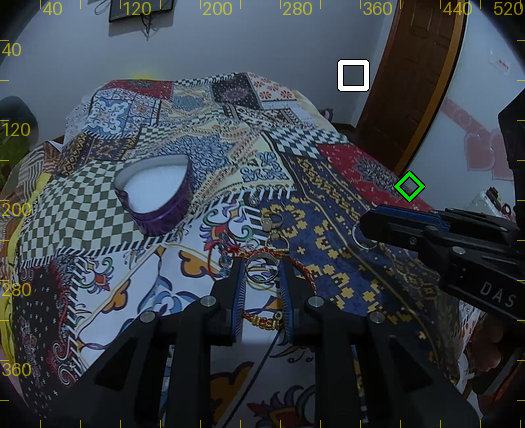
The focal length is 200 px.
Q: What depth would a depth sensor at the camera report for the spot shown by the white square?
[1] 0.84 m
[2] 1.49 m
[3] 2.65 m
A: [2] 1.49 m
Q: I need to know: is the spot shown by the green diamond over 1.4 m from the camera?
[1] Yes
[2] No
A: [2] No
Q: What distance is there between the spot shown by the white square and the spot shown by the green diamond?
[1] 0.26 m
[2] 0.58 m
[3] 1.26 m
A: [3] 1.26 m
